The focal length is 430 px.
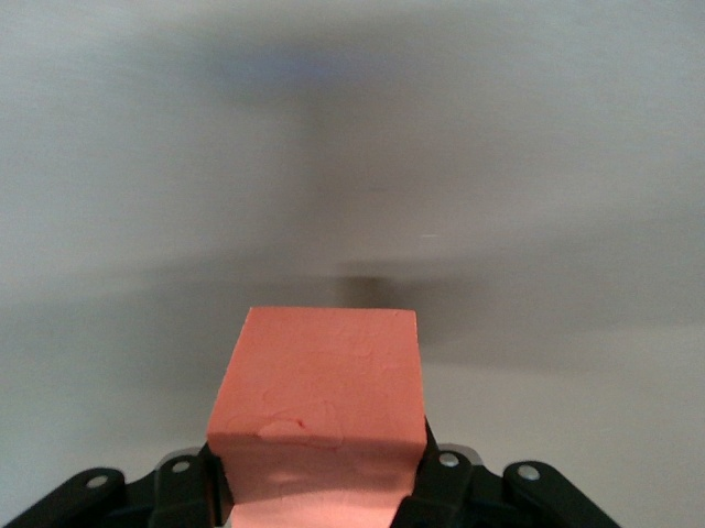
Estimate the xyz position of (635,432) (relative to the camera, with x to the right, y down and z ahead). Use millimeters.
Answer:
(140, 84, 211)

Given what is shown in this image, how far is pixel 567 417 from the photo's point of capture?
211 millimetres

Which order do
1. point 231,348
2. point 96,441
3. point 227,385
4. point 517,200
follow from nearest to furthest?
1. point 227,385
2. point 517,200
3. point 231,348
4. point 96,441

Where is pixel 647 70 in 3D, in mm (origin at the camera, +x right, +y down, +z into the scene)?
(88, -59, 128)

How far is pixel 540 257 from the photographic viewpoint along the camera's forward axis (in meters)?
0.167

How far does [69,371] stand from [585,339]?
0.276 m

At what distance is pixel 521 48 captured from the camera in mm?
129

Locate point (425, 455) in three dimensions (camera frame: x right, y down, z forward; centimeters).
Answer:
(2.0, 5.3, 11.9)

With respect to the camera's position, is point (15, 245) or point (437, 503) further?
point (15, 245)

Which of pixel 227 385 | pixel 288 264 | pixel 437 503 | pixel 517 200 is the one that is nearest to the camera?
pixel 437 503

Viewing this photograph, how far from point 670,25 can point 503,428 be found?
0.607 feet

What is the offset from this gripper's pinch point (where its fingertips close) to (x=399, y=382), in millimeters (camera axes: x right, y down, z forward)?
(24, -25, -36)

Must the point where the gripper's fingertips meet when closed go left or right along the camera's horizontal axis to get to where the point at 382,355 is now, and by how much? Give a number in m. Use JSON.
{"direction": "right", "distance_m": 0.020}

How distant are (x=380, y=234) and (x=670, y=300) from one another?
119 millimetres

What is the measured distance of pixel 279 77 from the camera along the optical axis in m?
0.144

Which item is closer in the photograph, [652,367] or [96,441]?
[652,367]

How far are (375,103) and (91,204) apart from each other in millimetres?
129

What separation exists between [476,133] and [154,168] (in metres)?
0.124

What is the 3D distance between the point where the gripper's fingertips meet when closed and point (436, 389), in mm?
72

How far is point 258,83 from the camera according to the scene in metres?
0.146

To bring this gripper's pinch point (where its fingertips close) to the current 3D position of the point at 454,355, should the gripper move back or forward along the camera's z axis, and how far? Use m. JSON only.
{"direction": "forward", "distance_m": 0.036}

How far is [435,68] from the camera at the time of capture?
0.136 m

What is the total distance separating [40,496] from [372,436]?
0.355 m

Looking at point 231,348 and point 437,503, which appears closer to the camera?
point 437,503

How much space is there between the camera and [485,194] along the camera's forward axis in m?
0.156

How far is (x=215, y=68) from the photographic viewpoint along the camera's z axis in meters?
0.145

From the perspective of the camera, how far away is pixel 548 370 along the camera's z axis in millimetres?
197
